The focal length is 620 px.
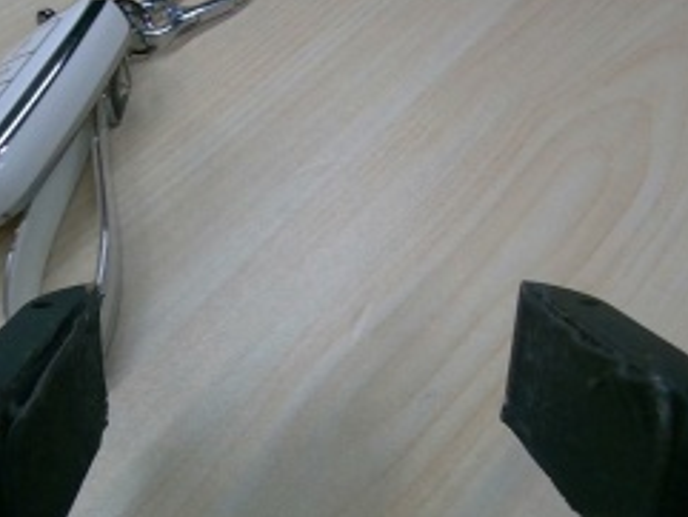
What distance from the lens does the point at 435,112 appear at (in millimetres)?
175

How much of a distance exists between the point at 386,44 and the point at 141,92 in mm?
73

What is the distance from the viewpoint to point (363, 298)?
144 mm

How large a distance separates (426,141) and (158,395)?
96mm

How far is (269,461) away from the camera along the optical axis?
12.3cm

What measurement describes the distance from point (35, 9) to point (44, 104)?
73 mm

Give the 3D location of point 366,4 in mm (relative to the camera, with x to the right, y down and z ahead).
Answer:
(6, -78, 196)

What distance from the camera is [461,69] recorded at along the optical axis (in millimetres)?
185

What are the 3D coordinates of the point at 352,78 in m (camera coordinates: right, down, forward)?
(0.002, -0.051, 0.179)

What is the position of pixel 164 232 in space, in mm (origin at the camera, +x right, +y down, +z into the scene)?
(-44, -6, 146)

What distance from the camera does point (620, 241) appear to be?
161 millimetres

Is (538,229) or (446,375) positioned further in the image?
(538,229)

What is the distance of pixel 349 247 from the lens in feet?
0.49

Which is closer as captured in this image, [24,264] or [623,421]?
[623,421]

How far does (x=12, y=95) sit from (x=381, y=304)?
0.09 m

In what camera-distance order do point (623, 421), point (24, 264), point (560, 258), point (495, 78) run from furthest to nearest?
point (495, 78) → point (560, 258) → point (24, 264) → point (623, 421)

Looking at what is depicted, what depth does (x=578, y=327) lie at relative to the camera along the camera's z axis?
3.38 inches

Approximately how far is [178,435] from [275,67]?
4.22 inches

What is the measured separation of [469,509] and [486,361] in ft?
0.10

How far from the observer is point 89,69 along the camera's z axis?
137 mm

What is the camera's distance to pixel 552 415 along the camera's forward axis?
89mm

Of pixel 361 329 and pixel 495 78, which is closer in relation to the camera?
pixel 361 329

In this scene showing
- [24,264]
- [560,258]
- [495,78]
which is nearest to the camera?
[24,264]
